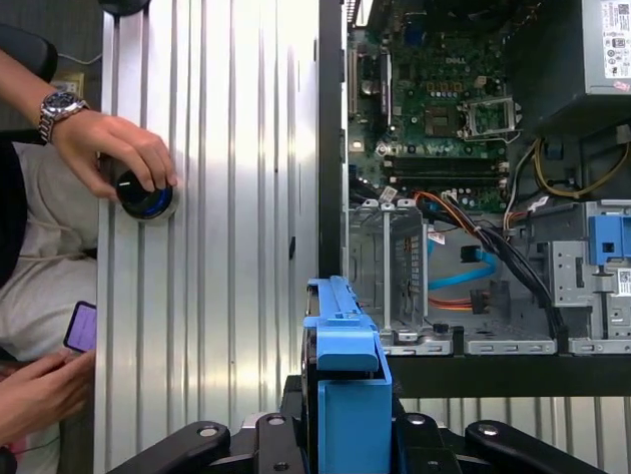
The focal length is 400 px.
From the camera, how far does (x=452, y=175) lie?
1.658 feet

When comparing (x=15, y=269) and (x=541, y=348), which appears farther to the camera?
(x=15, y=269)

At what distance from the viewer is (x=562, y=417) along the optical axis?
20.31 inches

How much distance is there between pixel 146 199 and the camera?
1.571 ft

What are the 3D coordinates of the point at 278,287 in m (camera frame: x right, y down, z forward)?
(-0.048, 0.066, 0.523)

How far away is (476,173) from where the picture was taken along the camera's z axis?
19.97 inches

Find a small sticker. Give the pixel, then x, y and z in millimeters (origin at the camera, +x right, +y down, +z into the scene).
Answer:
(625, 282), at (285, 41, 363)

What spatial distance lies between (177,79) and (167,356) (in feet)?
1.217

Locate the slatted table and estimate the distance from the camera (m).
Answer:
(226, 196), 0.529 m

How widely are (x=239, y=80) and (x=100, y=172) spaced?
221 mm

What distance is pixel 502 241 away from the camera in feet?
1.454

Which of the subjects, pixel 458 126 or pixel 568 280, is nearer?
pixel 568 280

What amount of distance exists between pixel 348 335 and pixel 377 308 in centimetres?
39.7

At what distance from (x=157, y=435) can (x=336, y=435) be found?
0.486m

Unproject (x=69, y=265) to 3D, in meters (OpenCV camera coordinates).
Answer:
(-0.467, 0.053, 0.745)

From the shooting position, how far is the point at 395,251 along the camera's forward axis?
48.3cm

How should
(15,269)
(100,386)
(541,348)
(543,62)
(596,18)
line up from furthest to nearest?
(15,269) → (100,386) → (543,62) → (596,18) → (541,348)

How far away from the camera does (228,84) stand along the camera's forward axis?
541mm

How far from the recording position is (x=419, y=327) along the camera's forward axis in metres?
0.372

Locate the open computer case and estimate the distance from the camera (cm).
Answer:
(476, 146), 51.8 cm
